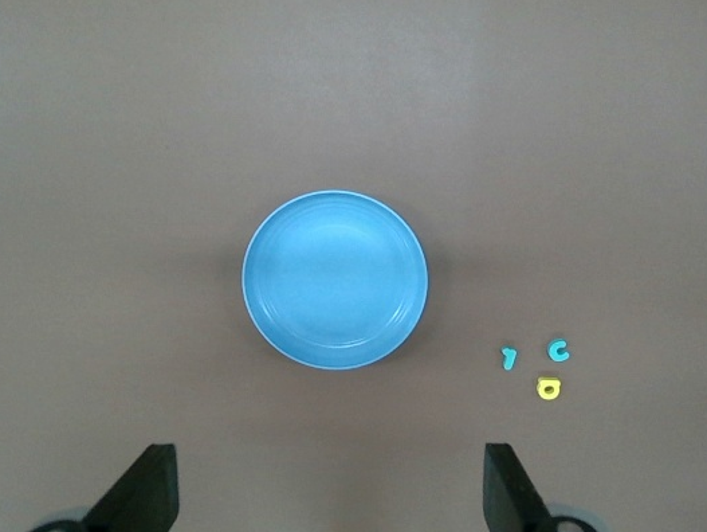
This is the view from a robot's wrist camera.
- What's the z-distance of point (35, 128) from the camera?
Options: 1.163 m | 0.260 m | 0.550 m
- 0.550 m
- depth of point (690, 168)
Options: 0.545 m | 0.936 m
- 0.545 m
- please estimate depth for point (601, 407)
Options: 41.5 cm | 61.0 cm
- 61.0 cm
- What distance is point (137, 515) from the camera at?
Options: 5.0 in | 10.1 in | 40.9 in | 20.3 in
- 5.0 in
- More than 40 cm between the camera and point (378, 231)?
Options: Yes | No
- Yes
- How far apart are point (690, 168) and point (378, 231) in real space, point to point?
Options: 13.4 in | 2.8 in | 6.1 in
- 13.4 in
